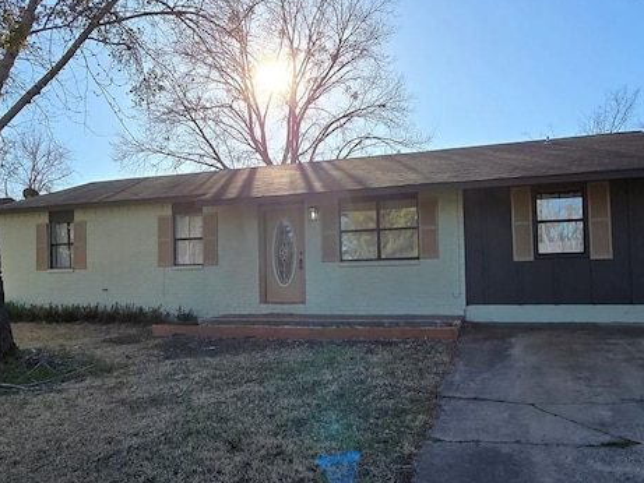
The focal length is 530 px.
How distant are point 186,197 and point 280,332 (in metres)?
3.91

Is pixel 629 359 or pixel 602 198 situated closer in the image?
pixel 629 359

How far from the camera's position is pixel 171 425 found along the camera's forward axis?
4382 mm

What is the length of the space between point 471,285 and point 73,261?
9.04 m

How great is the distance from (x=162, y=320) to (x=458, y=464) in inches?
352

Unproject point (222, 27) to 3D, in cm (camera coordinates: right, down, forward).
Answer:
(-135, -291, 720)

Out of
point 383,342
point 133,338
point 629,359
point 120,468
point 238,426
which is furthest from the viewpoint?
point 133,338

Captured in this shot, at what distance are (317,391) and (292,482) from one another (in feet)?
6.88

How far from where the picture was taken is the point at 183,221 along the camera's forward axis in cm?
1150

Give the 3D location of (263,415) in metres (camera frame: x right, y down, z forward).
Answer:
(-0.51, 1.50, 4.54)

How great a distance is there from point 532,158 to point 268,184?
16.8 ft

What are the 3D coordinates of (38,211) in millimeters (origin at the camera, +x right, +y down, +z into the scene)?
(-6916, -730, 12722)

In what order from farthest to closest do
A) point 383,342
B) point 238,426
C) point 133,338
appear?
point 133,338 → point 383,342 → point 238,426

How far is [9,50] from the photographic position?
253 inches

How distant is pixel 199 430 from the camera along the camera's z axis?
166 inches

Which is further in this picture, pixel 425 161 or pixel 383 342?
pixel 425 161

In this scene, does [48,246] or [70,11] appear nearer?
[70,11]

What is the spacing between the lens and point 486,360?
646cm

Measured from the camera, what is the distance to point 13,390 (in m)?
5.93

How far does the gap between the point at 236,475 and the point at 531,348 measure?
495 cm

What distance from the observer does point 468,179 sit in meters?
8.83

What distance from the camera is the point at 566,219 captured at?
29.3ft

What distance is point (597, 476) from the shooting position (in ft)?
10.5
